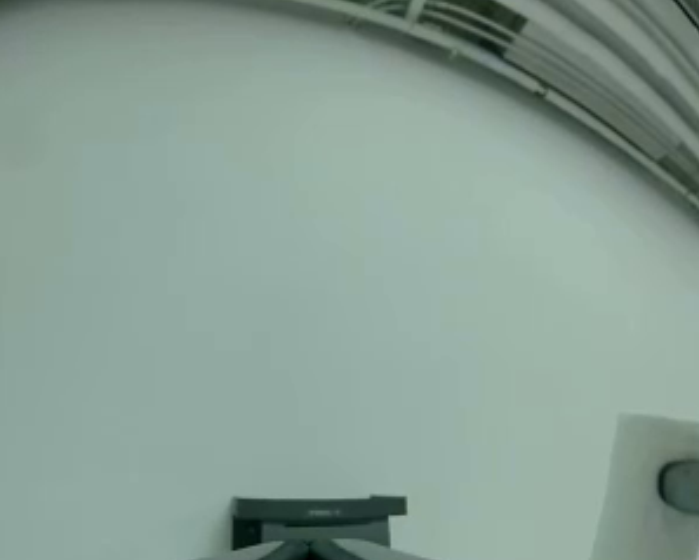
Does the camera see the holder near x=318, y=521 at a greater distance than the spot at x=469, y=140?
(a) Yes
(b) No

(b)

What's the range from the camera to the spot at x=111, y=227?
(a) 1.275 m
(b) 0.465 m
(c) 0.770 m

(b)

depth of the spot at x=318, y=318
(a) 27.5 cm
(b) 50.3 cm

(b)

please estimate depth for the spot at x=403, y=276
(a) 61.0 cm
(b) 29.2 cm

(a)

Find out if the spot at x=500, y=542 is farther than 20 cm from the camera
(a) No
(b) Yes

(b)

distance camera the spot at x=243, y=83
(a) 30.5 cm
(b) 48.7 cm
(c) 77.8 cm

(c)

